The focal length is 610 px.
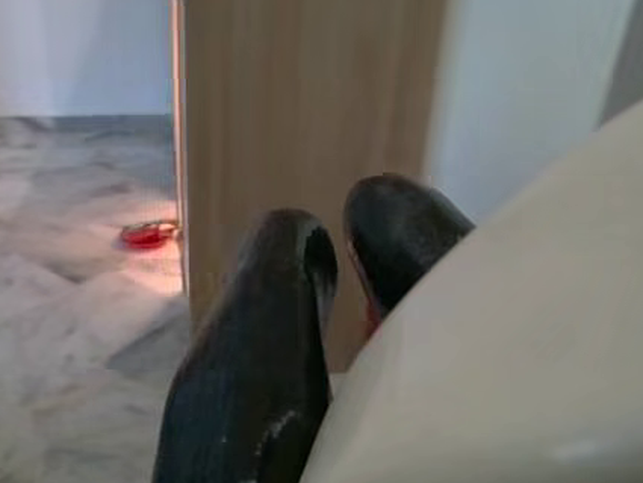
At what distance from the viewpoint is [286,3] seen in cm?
97.8

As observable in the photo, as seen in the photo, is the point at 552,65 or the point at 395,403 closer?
the point at 395,403

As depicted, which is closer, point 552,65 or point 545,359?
point 545,359

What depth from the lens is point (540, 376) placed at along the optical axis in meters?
0.072

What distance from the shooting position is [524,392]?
2.82 inches

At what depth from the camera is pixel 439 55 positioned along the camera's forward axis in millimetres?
1070

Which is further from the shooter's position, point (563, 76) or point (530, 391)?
point (563, 76)

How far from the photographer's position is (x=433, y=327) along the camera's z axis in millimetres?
86

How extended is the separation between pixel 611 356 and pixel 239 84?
1005mm

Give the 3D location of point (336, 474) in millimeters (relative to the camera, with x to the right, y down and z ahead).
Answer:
(2, 31, 81)

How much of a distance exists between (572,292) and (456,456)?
2.4cm

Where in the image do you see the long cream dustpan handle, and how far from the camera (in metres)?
[559,401], 0.069 metres

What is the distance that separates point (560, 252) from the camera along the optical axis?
80 mm

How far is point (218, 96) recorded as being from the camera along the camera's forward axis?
102.3 centimetres

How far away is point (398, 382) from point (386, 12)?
40.00 inches

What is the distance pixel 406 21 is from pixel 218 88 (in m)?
0.331

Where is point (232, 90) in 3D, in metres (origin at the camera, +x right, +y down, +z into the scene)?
(-0.151, -0.254, 1.023)

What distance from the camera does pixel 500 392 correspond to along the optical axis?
0.073 metres
